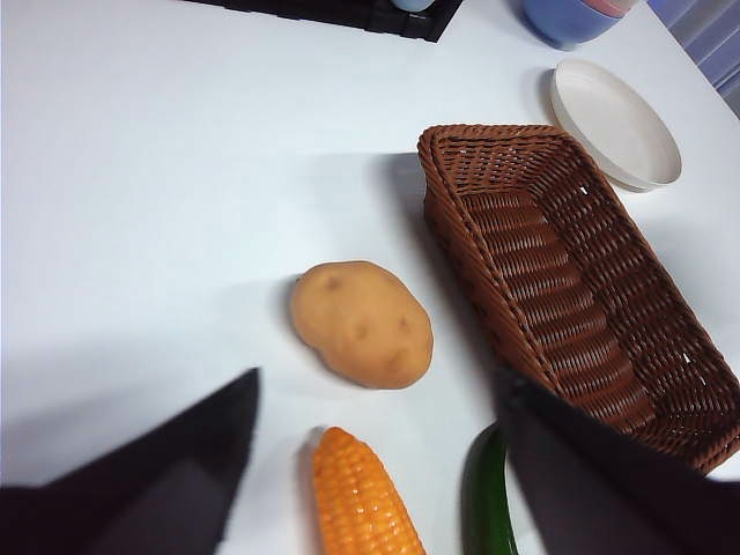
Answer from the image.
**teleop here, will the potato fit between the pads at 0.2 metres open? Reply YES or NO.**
YES

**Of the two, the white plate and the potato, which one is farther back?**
The white plate

